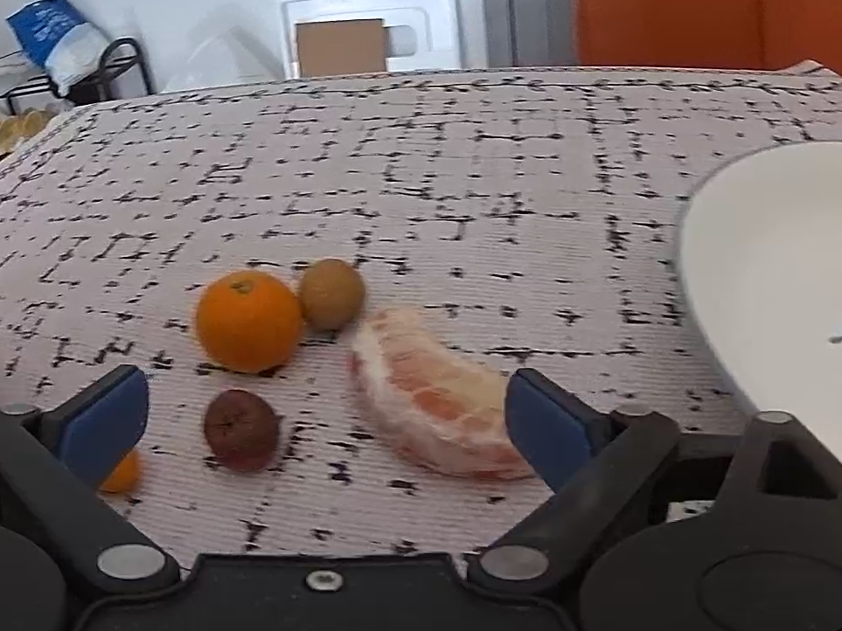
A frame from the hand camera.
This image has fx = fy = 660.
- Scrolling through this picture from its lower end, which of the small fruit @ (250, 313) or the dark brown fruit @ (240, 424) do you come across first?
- the dark brown fruit
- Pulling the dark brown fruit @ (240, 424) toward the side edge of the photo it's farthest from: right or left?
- right
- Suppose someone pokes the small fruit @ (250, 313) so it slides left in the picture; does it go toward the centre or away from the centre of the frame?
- away from the centre
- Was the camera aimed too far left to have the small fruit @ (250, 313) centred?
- no
